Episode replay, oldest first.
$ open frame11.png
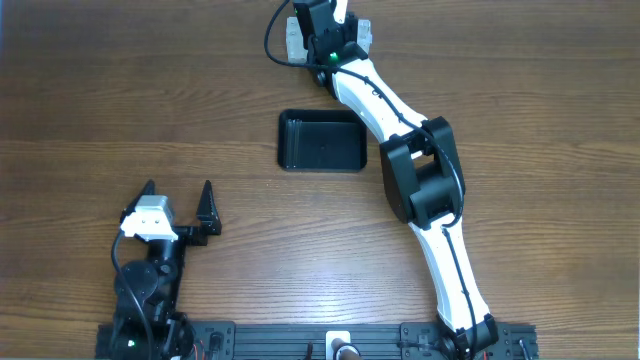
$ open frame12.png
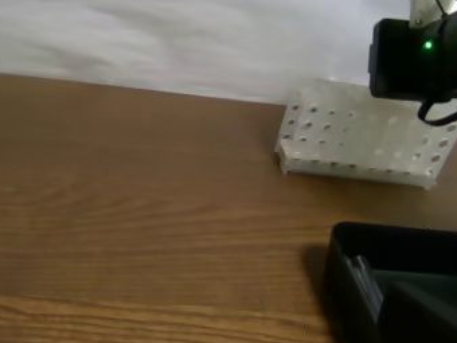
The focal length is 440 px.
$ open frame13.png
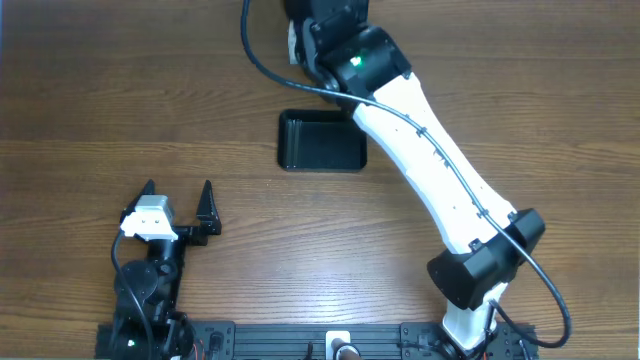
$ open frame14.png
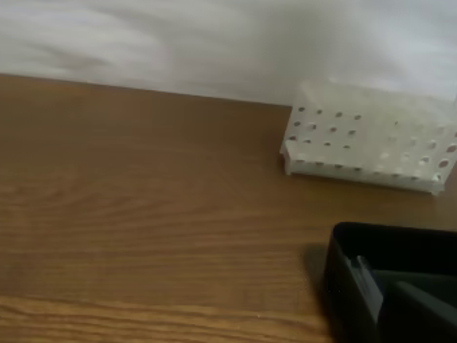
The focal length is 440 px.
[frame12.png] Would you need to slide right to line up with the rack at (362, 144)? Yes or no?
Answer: yes
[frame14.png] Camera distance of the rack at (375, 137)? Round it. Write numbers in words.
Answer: forty-seven centimetres
